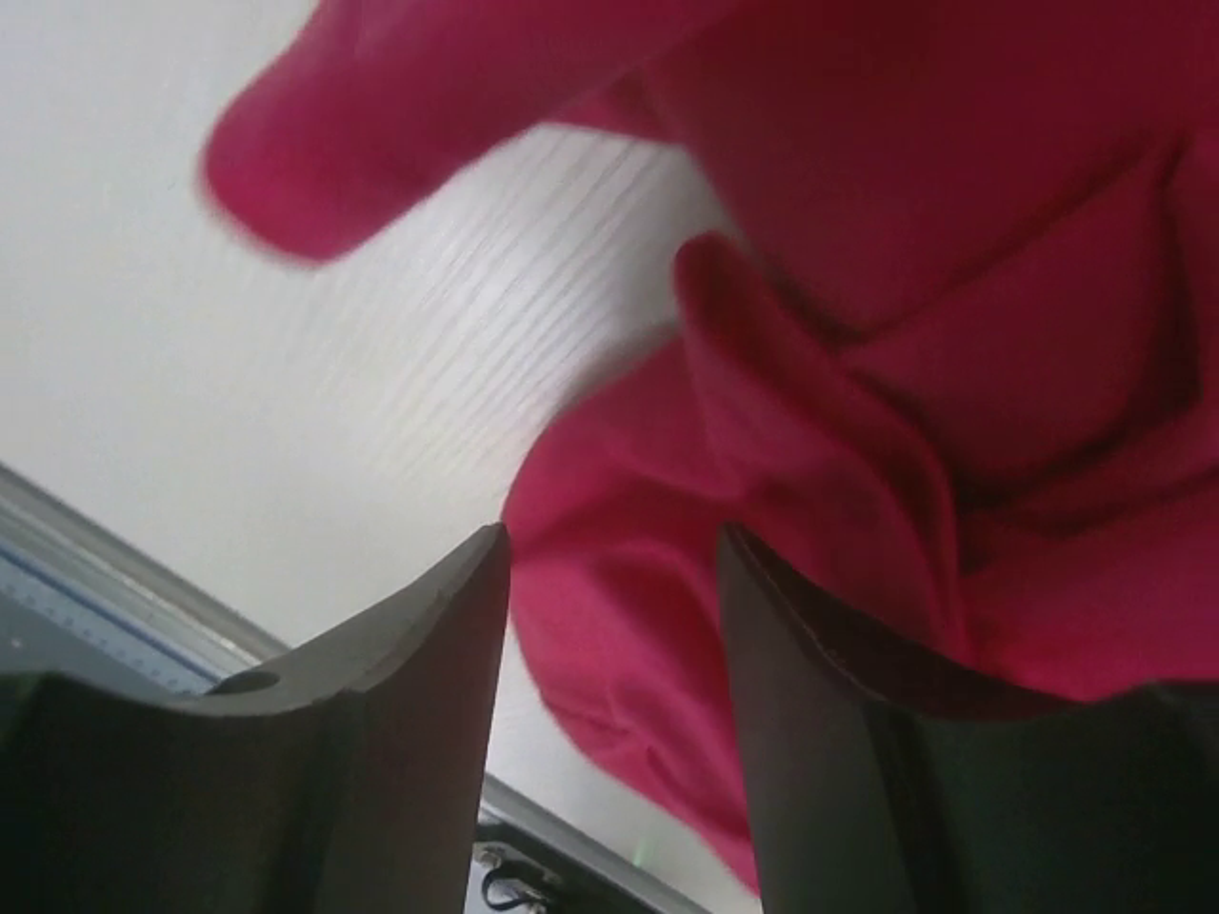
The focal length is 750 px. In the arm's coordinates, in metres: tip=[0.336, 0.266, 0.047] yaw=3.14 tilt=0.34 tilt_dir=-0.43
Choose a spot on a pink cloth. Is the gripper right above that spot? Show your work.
Pink cloth: at (945, 395)
Where the gripper would land: (612, 535)
Gap right in the picture ~ 0.051 m
Gap up in the picture ~ 0.049 m
Picture right, in the arm's axes = (cos(yaw), sin(yaw)) = (cos(3.14), sin(3.14)) = (-1.000, 0.002)
Picture up, in the arm's axes = (-sin(yaw), cos(yaw)) = (-0.002, -1.000)
Move = gap right * picture right + gap up * picture up = 0.051 * (-1.000, 0.002) + 0.049 * (-0.002, -1.000) = (-0.051, -0.049) m
Target = tip + move = (0.336, 0.266) + (-0.051, -0.049) = (0.285, 0.217) m
Length of the move = sqrt((-0.051)**2 + (-0.049)**2) = 0.071 m
Lined up (within 0.02 m)? 0.071 >= 0.02, so no
